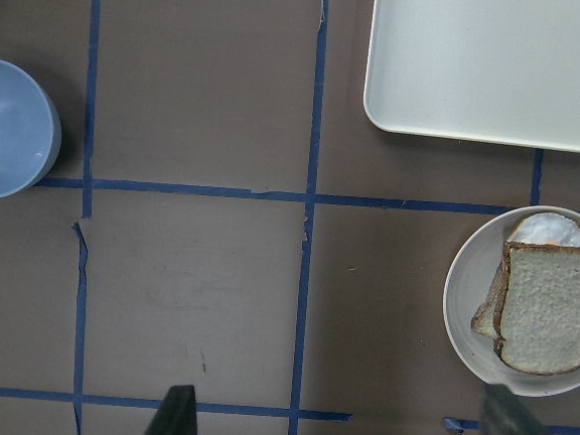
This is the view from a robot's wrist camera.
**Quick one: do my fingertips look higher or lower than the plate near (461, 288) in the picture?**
lower

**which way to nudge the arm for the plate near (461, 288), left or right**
right

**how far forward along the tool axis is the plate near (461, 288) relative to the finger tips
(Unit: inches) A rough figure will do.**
roughly 13 inches

